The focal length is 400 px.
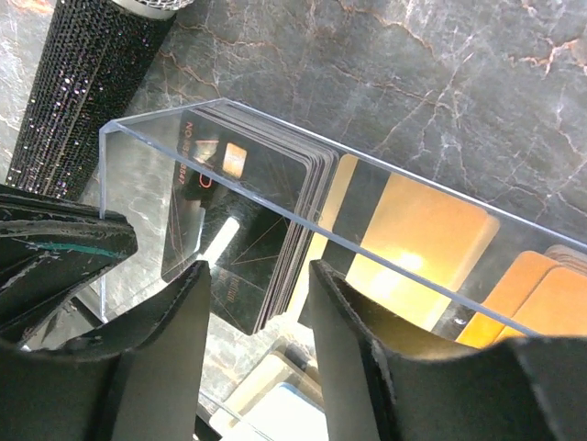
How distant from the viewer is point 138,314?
0.090 metres

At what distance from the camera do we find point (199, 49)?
0.541 feet

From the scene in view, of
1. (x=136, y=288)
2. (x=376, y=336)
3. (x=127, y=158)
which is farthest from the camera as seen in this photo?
(x=136, y=288)

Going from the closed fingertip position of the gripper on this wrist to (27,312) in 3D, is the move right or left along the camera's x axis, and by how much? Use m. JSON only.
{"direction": "left", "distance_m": 0.074}

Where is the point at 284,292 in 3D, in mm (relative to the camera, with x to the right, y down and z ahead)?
(-4, 32, 178)

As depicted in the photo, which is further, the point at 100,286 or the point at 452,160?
the point at 100,286

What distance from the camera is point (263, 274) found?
6.24 inches

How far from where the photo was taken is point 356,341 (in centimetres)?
7.6

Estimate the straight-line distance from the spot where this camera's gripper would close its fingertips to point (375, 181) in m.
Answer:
0.054

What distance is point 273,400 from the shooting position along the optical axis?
0.232 m

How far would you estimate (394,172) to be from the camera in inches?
5.83

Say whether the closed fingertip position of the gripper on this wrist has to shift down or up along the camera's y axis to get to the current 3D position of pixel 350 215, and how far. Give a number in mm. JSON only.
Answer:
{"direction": "up", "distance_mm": 20}

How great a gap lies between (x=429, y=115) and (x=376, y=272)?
0.066m

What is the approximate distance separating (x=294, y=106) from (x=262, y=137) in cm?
2.4

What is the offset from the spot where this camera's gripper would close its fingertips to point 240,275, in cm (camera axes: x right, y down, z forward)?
(-0.9, 0.5, 1.5)

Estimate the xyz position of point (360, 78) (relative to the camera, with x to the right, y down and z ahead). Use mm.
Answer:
(24, -50, 142)

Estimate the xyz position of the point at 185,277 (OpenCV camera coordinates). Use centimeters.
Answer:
(-3.3, 1.7, 12.0)

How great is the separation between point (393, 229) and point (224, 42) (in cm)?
10.1

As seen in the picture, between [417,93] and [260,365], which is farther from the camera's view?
[260,365]

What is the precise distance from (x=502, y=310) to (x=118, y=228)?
0.433 ft

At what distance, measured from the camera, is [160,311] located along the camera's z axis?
0.299ft

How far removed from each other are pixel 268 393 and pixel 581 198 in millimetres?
183

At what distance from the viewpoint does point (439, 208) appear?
147 millimetres

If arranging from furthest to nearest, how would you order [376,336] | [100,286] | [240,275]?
[100,286], [240,275], [376,336]

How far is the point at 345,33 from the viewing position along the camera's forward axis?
0.139 meters

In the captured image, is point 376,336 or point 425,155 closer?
point 376,336

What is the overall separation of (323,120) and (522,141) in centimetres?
6.7
